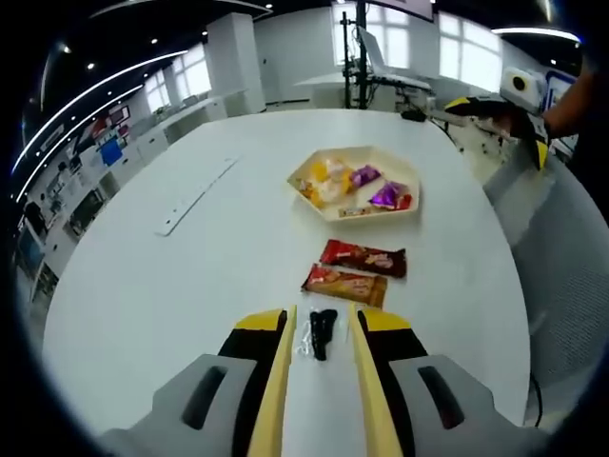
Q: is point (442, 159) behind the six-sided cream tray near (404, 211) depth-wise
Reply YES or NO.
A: YES
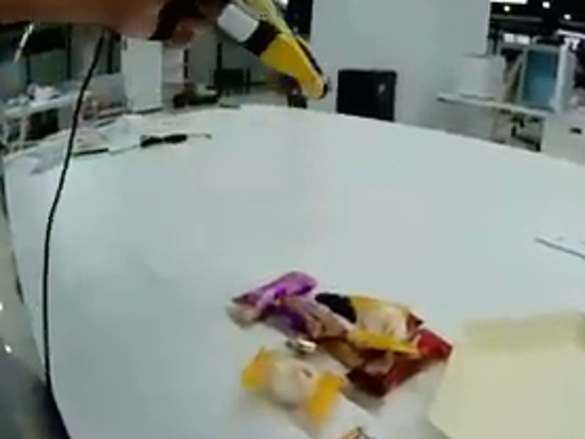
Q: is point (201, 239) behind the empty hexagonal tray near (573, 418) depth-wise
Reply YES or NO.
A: YES
